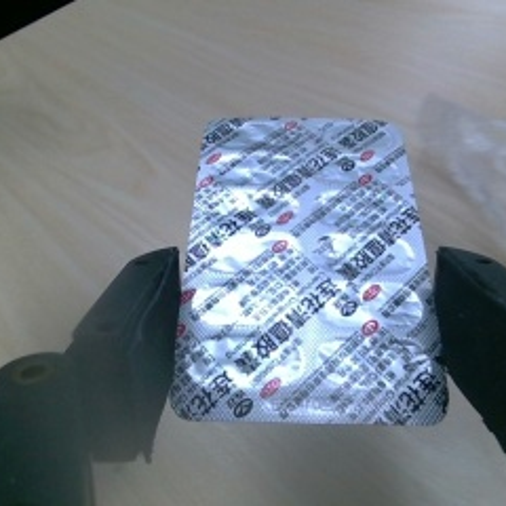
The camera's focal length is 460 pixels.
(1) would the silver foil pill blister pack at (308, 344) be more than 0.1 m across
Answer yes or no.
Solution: no
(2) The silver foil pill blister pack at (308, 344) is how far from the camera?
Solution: 3.5 in
